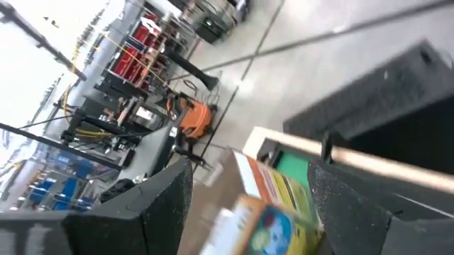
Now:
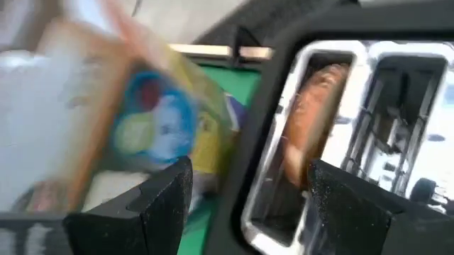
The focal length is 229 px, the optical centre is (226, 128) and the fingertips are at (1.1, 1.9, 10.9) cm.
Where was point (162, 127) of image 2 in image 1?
[273, 237]
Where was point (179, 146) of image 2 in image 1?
[279, 247]
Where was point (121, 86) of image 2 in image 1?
[257, 220]
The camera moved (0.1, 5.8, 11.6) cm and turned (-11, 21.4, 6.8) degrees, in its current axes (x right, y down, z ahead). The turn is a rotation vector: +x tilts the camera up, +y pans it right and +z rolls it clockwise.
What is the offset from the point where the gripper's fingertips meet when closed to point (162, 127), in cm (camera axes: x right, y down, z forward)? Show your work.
In image 1: (273, 237)
Lens distortion: small
With the camera's turn undone = (273, 237) rotated by (11, -21.4, -6.8) degrees = (195, 185)
Parallax in y = 185 - 127 = 58 px
Pixels from centre = 185 - 128 = 57 px
Depth = (focal length * move down - pixels from centre * move ahead) / parallax = (229 * 5.8 - 57 * 11.6) / 58 = (1328.2 - 661.2) / 58 = 667 / 58 = 11.5 cm
Right of the camera = (x - centre x) * depth / focal length = (162 - 226) * 11.5 / 229 = -3.2 cm
Down from the camera = (y - centre y) * depth / focal length = (127 - 128) * 11.5 / 229 = -0.1 cm
Offset = (right, down, depth) - fingertips = (-3.2, -0.1, 11.5) - (1.1, 1.9, 10.9) = (-4.3, -2.0, 0.6) cm
Between the fingers? maybe
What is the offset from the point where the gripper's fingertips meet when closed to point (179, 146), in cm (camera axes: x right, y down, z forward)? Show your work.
In image 1: (279, 247)
Lens distortion: small
With the camera's turn undone = (279, 247) rotated by (11, -21.4, -6.8) degrees = (202, 192)
Parallax in y = 192 - 146 = 46 px
Pixels from centre = 192 - 128 = 64 px
Depth = (focal length * move down - pixels from centre * move ahead) / parallax = (229 * 5.8 - 64 * 11.6) / 46 = (1328.2 - 742.4) / 46 = 585.8 / 46 = 12.7 cm
Right of the camera = (x - centre x) * depth / focal length = (179 - 226) * 12.7 / 229 = -2.6 cm
Down from the camera = (y - centre y) * depth / focal length = (146 - 128) * 12.7 / 229 = 1.0 cm
Offset = (right, down, depth) - fingertips = (-2.6, 1.0, 12.7) - (1.1, 1.9, 10.9) = (-3.7, -0.9, 1.8) cm
Between the fingers? no
